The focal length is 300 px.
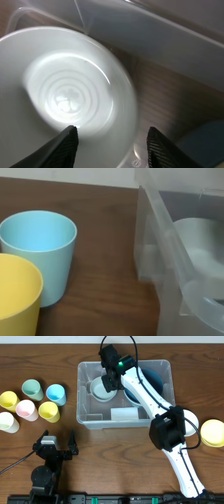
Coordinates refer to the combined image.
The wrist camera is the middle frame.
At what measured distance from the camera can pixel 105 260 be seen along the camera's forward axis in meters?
0.41

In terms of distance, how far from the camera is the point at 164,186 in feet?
1.26

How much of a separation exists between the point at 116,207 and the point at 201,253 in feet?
0.64

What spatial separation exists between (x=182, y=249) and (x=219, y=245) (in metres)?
0.21

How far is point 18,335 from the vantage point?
234 millimetres

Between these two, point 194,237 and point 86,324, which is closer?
point 86,324

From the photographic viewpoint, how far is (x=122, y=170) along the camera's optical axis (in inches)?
23.28

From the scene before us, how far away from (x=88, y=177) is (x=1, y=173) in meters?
0.18

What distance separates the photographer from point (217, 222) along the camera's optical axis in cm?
40.2

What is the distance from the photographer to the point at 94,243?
44.1 cm

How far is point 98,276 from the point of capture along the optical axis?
0.38 m

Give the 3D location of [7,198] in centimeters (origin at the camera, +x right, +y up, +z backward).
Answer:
(-18.5, 9.6, -52.5)

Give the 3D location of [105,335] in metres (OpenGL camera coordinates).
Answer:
(-0.007, -0.084, -0.309)

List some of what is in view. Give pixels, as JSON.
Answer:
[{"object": "large clear plastic container", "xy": [161, 335]}]

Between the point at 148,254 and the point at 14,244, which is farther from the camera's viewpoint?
the point at 148,254

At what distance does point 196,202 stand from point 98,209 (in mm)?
185

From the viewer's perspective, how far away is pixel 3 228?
29.3 centimetres

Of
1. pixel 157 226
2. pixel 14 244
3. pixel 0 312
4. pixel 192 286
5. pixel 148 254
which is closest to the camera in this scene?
pixel 192 286
